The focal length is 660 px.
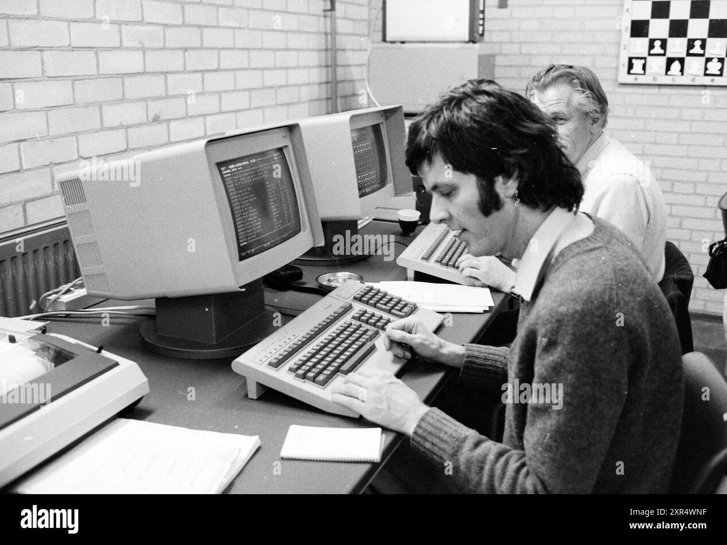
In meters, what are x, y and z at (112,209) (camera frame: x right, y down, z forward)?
(-0.54, -0.13, 1.42)

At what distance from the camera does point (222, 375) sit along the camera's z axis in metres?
1.42

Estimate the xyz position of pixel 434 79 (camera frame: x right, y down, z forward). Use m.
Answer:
(0.35, -0.96, 3.30)

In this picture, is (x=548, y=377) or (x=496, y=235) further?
(x=496, y=235)

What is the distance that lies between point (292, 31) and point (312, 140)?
1.19 meters

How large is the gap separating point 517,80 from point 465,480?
3389mm

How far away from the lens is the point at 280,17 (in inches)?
116

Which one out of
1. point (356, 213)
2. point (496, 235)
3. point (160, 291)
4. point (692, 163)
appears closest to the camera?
point (496, 235)

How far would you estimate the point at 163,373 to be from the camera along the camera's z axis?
4.67ft

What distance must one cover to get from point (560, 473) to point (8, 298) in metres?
1.44

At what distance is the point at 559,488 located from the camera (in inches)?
40.3

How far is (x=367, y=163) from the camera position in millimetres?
2344

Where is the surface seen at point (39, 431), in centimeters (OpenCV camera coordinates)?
(-50, 25, 103)

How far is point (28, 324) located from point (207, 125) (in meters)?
1.25

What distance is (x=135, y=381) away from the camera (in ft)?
4.00

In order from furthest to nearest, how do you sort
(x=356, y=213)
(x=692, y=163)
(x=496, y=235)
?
(x=692, y=163) → (x=356, y=213) → (x=496, y=235)

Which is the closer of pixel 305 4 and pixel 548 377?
pixel 548 377

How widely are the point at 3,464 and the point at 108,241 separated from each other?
591 mm

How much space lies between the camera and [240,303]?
5.27 ft

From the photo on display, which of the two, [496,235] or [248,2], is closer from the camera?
[496,235]

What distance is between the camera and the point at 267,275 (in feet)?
6.55

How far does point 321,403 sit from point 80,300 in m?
0.89

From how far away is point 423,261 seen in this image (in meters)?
2.08
